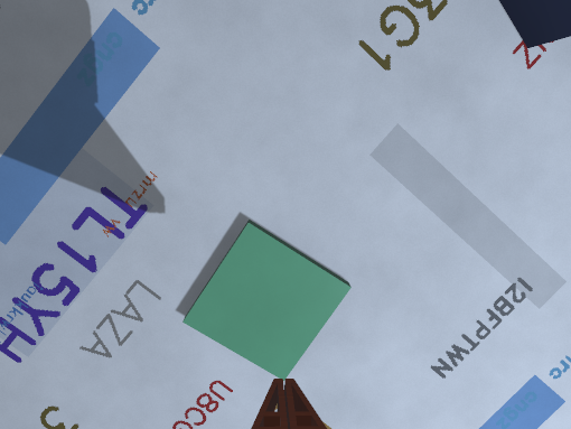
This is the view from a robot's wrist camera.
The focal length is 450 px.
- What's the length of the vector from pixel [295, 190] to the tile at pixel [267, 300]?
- 6.7 centimetres.
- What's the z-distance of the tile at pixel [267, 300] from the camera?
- 26.5 centimetres.
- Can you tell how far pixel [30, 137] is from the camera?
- 25.0 centimetres.
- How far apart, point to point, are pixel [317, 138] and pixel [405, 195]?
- 6.3 centimetres.
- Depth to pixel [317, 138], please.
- 25.6 centimetres.
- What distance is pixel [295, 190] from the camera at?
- 26.2 centimetres.
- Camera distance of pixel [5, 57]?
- 24.1 centimetres.
